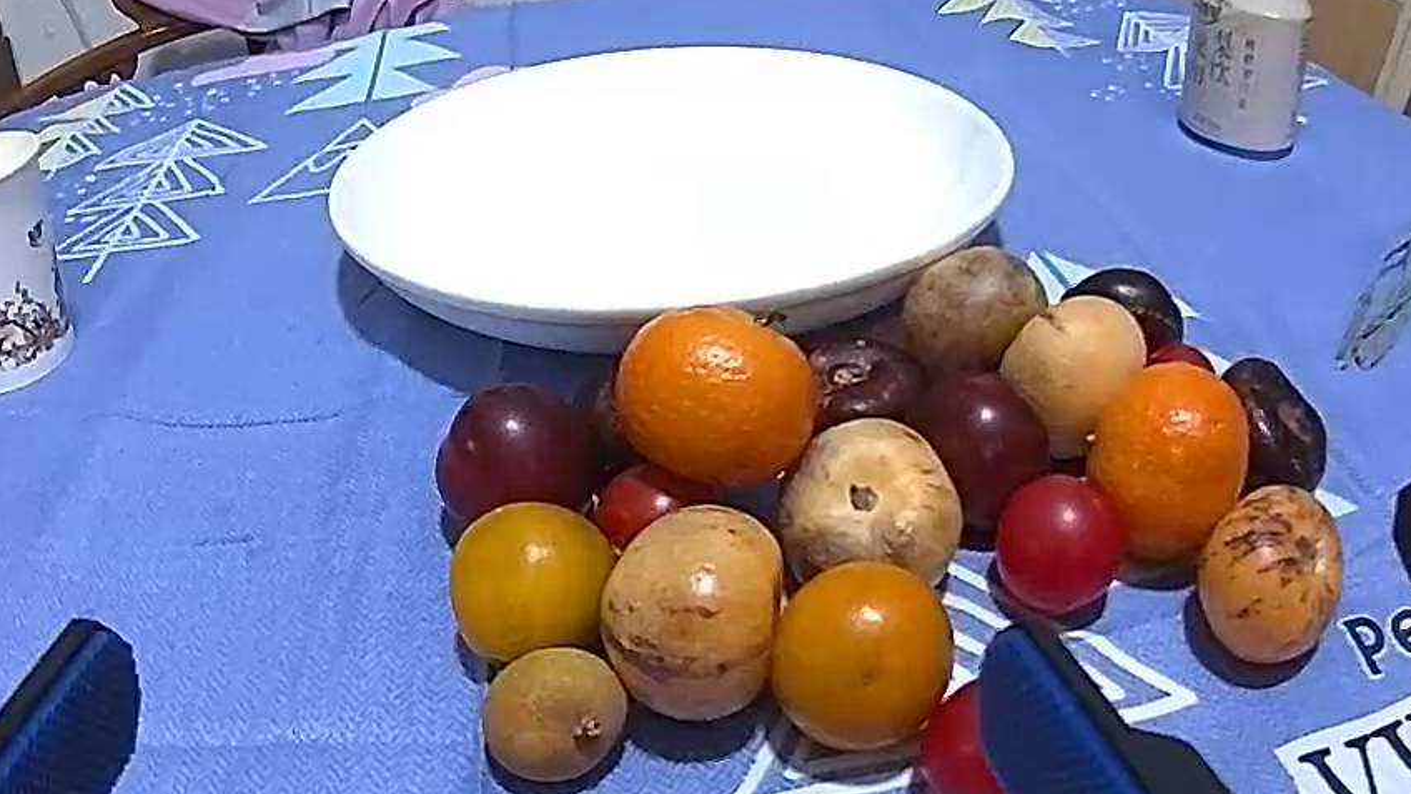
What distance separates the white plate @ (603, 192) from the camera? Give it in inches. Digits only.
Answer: 16.7
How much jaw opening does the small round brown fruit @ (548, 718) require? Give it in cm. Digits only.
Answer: 2.8
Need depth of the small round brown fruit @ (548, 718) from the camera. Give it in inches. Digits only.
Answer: 7.5
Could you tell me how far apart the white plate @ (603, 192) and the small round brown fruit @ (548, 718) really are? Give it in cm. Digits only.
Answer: 27.1
